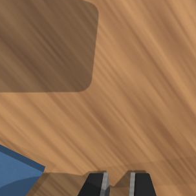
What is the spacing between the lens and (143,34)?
106 millimetres

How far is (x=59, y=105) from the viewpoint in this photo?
12.3 centimetres

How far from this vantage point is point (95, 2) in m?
0.103

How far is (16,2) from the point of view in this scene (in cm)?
10.6

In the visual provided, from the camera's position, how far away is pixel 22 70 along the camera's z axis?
11.8cm

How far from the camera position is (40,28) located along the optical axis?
0.109 metres
